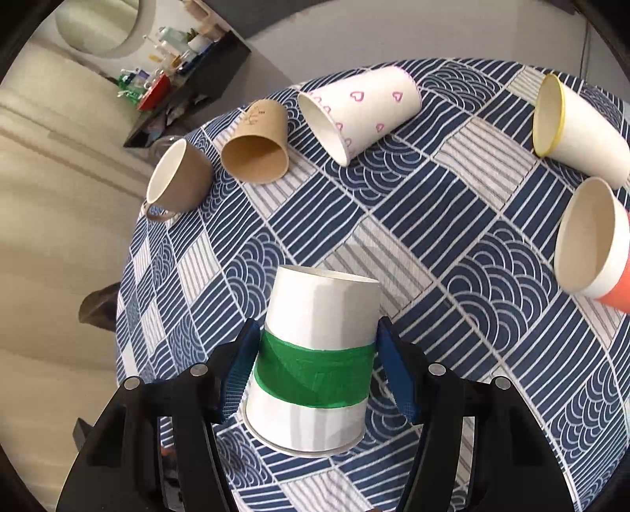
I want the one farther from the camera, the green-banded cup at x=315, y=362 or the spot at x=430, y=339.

It's the spot at x=430, y=339.

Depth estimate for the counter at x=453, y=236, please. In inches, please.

6.0 inches from the camera.

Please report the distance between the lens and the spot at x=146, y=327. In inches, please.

Around 12.5 inches.

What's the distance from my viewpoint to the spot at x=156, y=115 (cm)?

It's 64.6 centimetres away.

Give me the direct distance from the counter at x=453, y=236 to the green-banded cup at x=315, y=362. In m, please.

I'd say 0.127 metres.

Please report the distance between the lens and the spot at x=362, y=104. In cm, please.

Depth: 14.7 centimetres.

